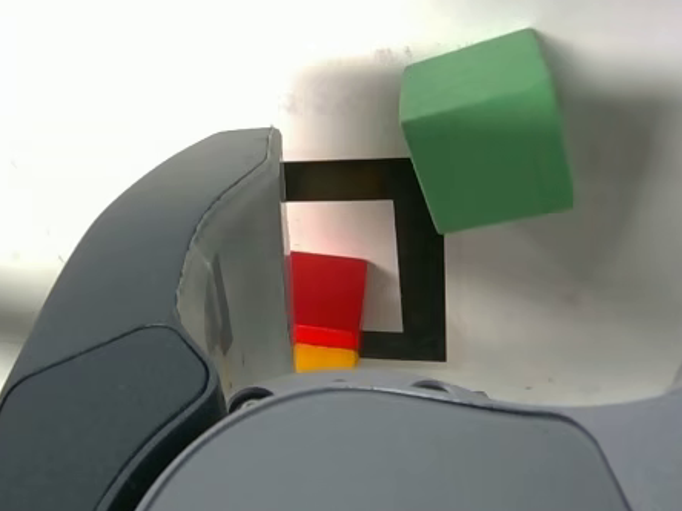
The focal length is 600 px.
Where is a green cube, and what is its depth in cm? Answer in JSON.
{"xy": [481, 120], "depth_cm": 15.8}
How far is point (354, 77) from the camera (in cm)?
20.2
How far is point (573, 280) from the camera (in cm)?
22.8
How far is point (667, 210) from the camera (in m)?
0.20
